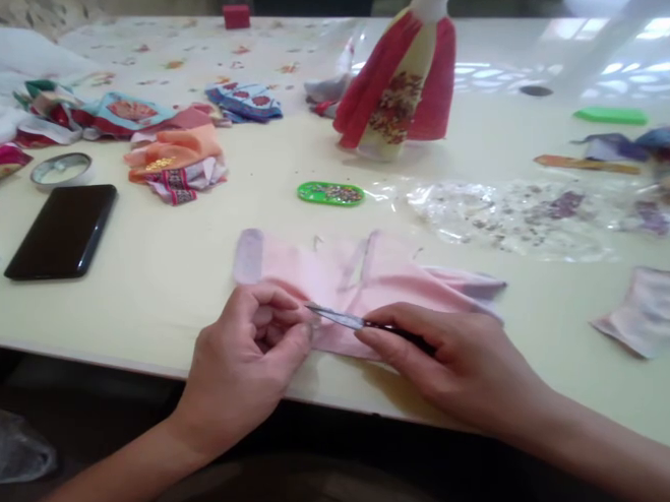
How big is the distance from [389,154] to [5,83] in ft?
2.25

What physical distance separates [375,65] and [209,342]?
391mm

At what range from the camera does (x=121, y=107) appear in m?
0.44

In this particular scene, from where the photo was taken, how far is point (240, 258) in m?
0.31

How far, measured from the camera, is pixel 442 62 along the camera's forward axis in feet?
1.23

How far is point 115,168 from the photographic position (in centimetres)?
38.5

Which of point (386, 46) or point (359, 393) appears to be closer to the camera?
point (359, 393)

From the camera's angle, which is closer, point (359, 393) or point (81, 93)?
point (359, 393)

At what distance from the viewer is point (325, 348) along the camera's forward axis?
25.4 cm

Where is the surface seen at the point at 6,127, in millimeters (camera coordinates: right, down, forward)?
(-485, -245, 391)

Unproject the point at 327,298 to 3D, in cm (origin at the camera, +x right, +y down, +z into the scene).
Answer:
(-0.9, 5.6, 28.1)

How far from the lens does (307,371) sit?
9.44 inches

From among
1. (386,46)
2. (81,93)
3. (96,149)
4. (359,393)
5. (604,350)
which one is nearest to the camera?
(359,393)

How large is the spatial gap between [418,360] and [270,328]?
10.2cm

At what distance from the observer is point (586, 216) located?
406 mm

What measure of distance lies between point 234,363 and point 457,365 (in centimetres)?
12.6

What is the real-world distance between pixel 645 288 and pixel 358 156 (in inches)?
13.55

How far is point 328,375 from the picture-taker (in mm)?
239

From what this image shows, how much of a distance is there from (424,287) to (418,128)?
0.29 m

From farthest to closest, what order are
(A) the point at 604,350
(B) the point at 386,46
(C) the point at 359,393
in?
1. (B) the point at 386,46
2. (A) the point at 604,350
3. (C) the point at 359,393

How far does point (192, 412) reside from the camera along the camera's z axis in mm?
165

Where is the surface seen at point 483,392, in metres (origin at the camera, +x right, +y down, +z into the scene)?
(0.077, 0.102, 0.186)

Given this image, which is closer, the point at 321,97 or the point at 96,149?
the point at 96,149
